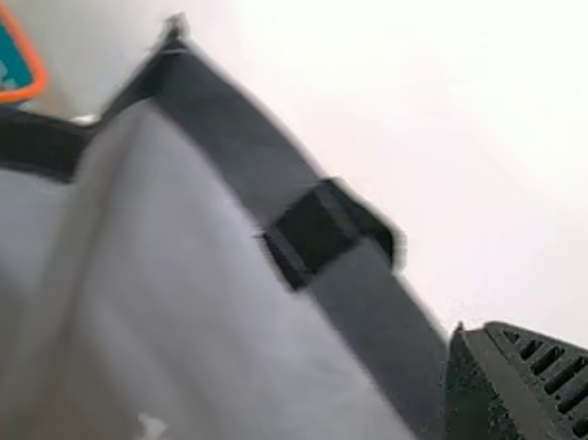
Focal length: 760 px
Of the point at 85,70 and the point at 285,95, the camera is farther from the point at 85,70.
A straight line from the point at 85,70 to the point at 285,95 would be 36 cm long.
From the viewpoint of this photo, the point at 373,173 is 68 cm away.
